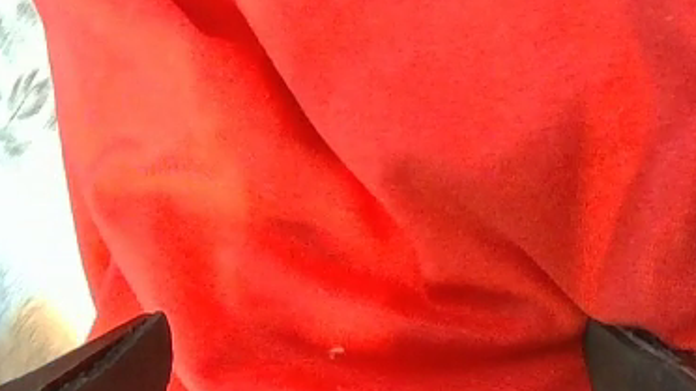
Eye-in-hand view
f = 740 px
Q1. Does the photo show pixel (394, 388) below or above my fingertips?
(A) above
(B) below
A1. B

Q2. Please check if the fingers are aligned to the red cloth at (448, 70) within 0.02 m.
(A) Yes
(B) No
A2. B

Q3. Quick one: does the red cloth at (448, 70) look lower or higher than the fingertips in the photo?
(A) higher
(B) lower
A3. A

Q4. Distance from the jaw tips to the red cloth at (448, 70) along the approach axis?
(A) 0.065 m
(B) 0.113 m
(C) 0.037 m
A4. C

